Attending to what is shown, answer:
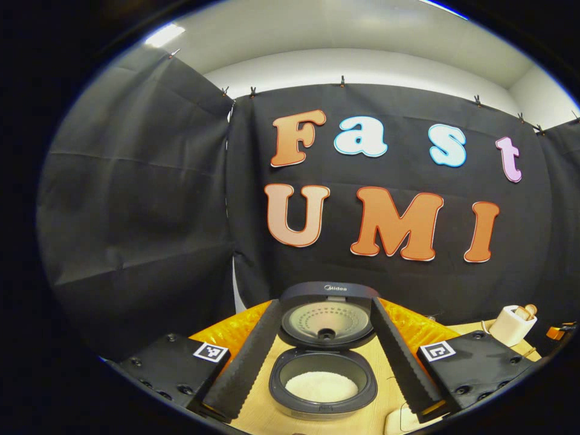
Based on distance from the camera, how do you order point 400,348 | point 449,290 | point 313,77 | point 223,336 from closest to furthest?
point 400,348, point 223,336, point 449,290, point 313,77

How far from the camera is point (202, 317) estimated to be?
783 mm

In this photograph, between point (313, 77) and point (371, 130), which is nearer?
point (371, 130)

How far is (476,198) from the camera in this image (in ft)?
1.587

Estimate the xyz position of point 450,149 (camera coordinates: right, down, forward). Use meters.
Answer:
(0.627, -0.326, 0.532)

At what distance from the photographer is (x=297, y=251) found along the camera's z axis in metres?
0.872

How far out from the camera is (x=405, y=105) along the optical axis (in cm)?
61.8

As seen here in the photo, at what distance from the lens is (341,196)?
76.4 centimetres

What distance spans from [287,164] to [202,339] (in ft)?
2.885

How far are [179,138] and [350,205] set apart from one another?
83.8 cm

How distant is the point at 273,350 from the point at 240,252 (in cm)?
62.3

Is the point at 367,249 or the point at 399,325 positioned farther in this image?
the point at 367,249

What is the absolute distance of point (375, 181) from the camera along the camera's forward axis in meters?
0.698

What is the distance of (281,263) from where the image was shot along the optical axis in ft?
3.024

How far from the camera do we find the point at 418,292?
1.973ft

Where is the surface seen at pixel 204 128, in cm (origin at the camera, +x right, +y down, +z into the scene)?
(-46.9, -52.1, 85.0)

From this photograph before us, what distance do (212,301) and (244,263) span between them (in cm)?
30.7

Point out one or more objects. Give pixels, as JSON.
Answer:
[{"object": "toaster", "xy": [513, 322]}, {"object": "rice cooker", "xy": [322, 386]}]
